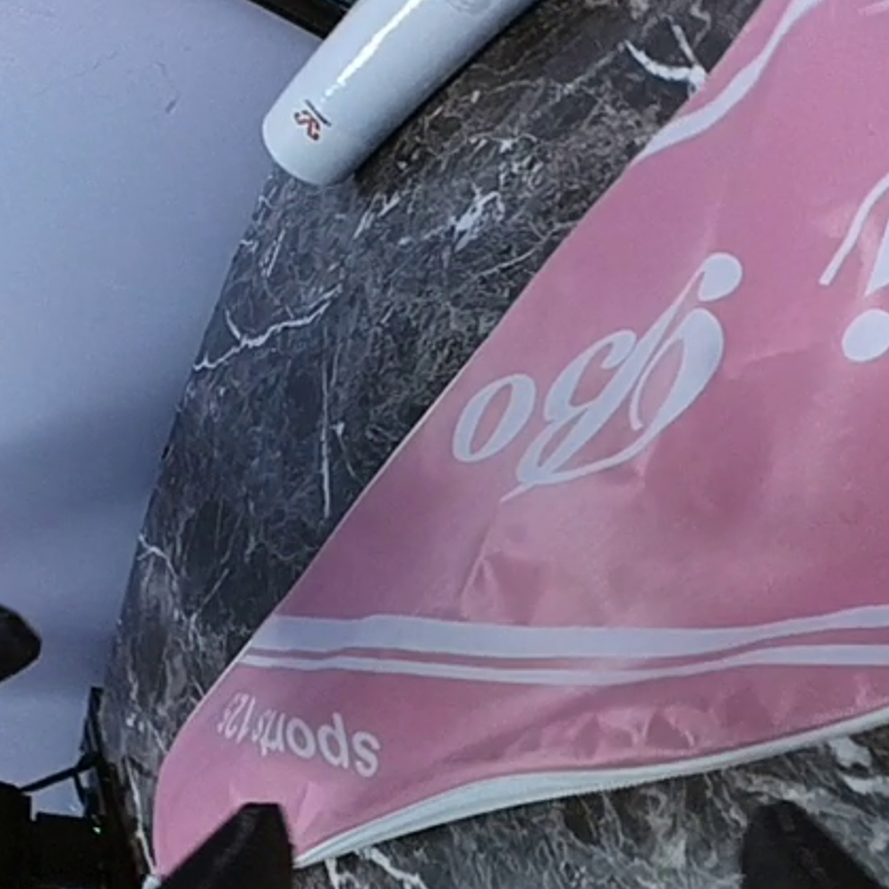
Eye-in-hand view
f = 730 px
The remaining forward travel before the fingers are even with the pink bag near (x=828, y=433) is 0.053m.
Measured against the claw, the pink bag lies right.
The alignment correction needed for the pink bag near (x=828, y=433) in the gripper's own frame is 0.056m right and 0.041m up.
